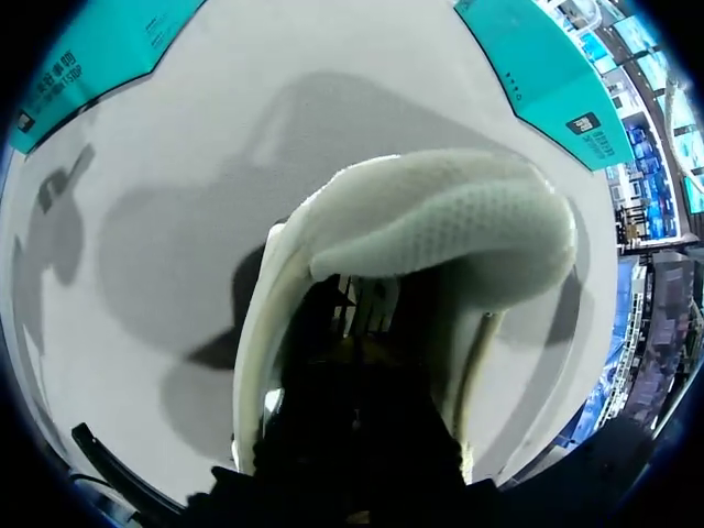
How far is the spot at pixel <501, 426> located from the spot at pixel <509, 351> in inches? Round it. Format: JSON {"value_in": 4}
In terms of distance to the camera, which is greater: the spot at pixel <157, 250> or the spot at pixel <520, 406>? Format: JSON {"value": "spot at pixel <520, 406>"}
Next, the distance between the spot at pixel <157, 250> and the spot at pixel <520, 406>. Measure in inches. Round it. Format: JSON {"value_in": 16}
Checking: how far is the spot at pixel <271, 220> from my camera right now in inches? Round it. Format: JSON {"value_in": 5}
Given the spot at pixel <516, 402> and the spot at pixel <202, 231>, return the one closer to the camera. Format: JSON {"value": "spot at pixel <202, 231>"}
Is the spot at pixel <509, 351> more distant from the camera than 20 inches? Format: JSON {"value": false}
